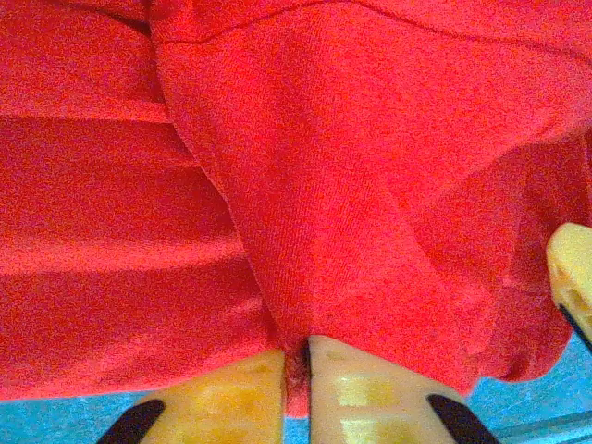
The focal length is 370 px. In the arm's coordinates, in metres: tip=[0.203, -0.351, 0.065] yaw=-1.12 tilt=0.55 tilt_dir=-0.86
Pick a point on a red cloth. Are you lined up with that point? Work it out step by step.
Red cloth: at (364, 173)
Going straight down, the gripper lands at: (278, 337)
Error right in the picture ~ 0.046 m
Error up in the picture ~ 0.039 m
Picture right, in the arm's axes = (cos(yaw), sin(yaw)) = (cos(-1.12), sin(-1.12)) = (0.436, -0.900)
Picture up, in the arm's axes = (-sin(yaw), cos(yaw)) = (0.900, 0.436)
Move = error right * picture right + error up * picture up = 0.046 * (0.436, -0.900) + 0.039 * (0.900, 0.436) = (0.055, -0.024) m
Target = tip + move = (0.203, -0.351) + (0.055, -0.024) = (0.258, -0.375) m
Length of the move = sqrt(0.055**2 + (-0.024)**2) = 0.060 m
Lined up (within 0.02 m)? 0.060 >= 0.02, so no
